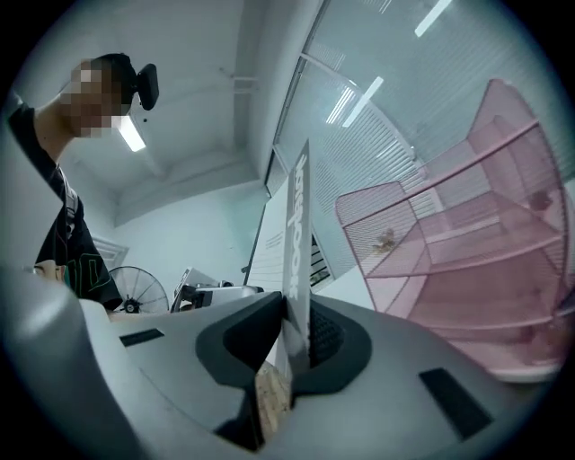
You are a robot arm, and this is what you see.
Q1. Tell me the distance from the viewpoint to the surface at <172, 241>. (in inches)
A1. 69.1 in

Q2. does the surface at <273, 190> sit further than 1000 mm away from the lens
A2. Yep

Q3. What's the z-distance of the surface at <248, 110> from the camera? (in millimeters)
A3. 1772 mm

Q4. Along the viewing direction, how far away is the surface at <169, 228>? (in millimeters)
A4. 1794 mm

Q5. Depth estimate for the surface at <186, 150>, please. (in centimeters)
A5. 193.3 cm

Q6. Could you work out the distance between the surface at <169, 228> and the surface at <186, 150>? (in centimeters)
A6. 142.5 cm

